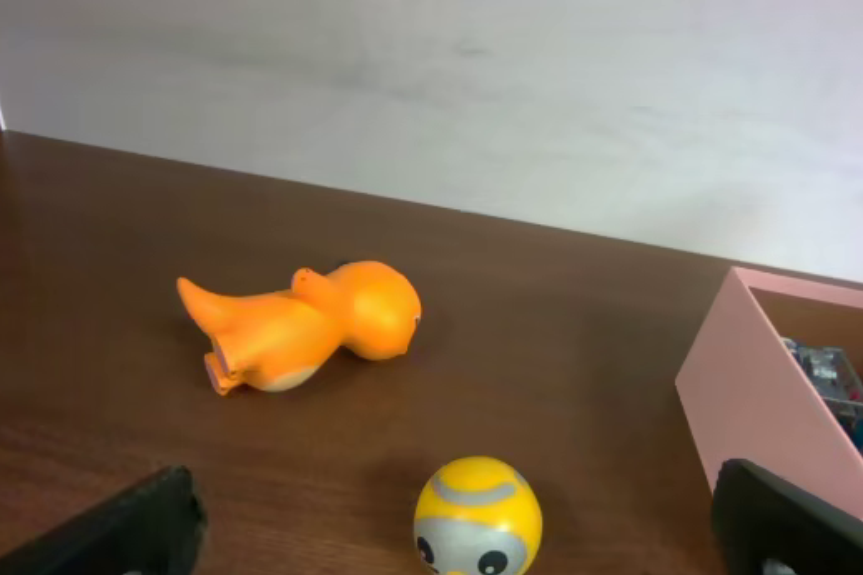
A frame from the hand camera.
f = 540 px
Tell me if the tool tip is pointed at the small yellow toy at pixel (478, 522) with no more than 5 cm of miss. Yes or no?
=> no
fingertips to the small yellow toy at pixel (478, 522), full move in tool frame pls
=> 0.7 cm right, 10.7 cm down and 8.7 cm forward
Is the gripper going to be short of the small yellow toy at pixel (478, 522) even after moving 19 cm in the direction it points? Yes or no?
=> no
